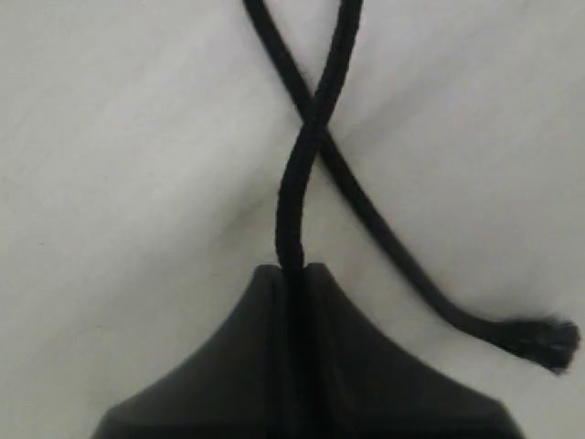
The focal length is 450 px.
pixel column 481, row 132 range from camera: 15 cm
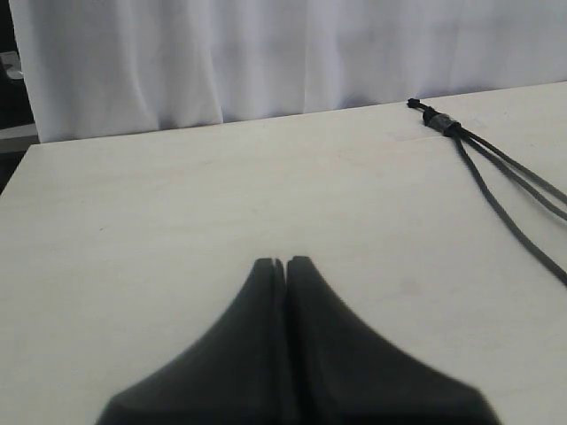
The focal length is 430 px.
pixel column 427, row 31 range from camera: 67 cm
